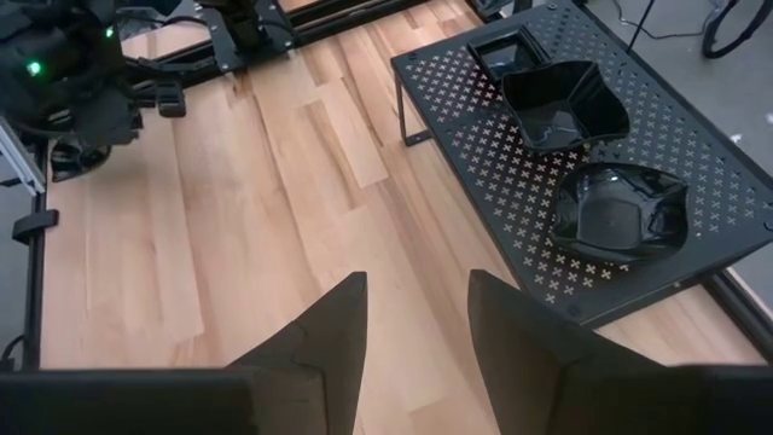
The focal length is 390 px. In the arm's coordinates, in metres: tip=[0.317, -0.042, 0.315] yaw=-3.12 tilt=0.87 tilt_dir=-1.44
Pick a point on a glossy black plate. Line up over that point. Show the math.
Glossy black plate: pixel (621, 201)
Spot straight below the gripper: (435, 394)
Error right in the picture ≈ 0.152 m
Error up in the picture ≈ 0.121 m
Picture right, in the arm's axes = (cos(yaw), sin(yaw)) = (cos(-3.12), sin(-3.12)) = (-1.000, -0.022)
Picture up, in the arm's axes = (-sin(yaw), cos(yaw)) = (0.022, -1.000)
Move = error right * picture right + error up * picture up = 0.152 * (-1.000, -0.022) + 0.121 * (0.022, -1.000) = (-0.149, -0.124) m
Goal = tip + move = (0.317, -0.042) + (-0.149, -0.124) = (0.168, -0.166) m
Length of the move = sqrt((-0.149)^2 + (-0.124)^2) = 0.194 m
Already lined up (within 0.02 m)? 0.194 >= 0.02, so no
